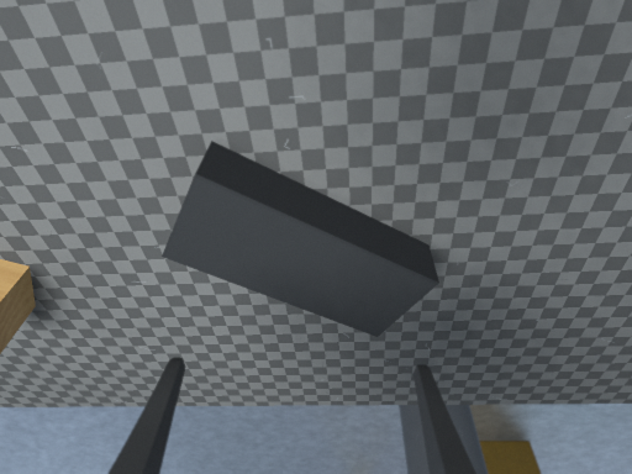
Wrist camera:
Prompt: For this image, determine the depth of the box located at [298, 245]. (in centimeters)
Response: 13.4

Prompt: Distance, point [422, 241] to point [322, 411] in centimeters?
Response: 193.9

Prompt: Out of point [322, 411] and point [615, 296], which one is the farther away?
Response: point [322, 411]

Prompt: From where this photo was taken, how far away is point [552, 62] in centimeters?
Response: 11.4

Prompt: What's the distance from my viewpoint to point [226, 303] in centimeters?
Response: 19.1

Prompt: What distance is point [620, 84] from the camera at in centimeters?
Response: 11.7

